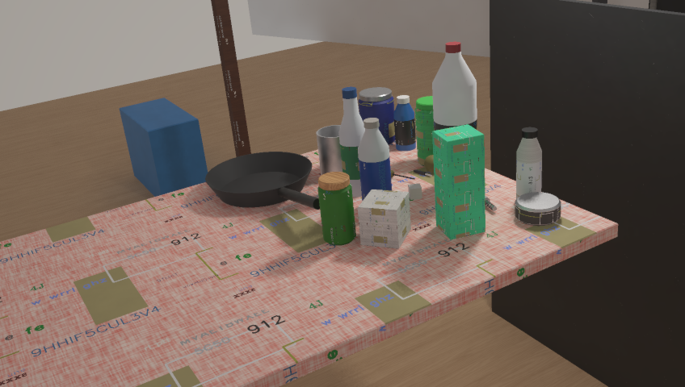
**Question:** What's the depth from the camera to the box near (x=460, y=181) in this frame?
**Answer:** Depth: 1.29m.

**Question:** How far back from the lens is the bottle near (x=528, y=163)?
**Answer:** 1.40m or so.

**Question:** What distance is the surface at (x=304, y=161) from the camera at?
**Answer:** Maybe 1.66m.

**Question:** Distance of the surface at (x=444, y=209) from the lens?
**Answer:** It's about 1.33m away.

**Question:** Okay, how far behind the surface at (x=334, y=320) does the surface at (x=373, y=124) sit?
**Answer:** About 0.27m further away.

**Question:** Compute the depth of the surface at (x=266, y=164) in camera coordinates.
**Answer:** 1.72m, roughly.

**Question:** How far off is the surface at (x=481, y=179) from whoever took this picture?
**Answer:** Looks like 1.30m.

